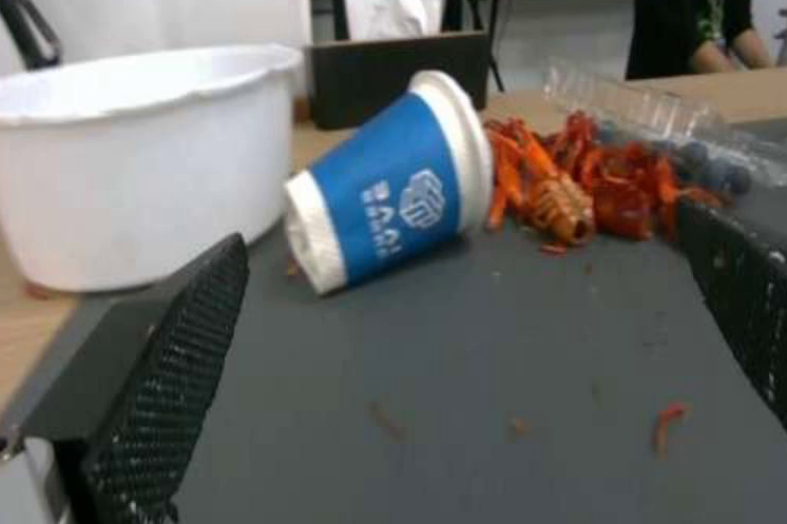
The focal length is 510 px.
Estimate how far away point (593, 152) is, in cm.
40.6
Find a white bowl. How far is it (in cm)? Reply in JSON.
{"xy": [120, 165], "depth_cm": 29.8}
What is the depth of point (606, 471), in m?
0.200
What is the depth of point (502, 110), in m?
0.691
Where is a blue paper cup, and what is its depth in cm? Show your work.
Location: (405, 186)
Edges: (286, 226), (484, 133)
Size in the image = √((484 - 286)² + (226 - 133)²) = 219 px
Actual size ≈ 13.4 cm
Depth = focal length × actual size / size in the image = 510 × 13.4 / 219 = 31.2 cm
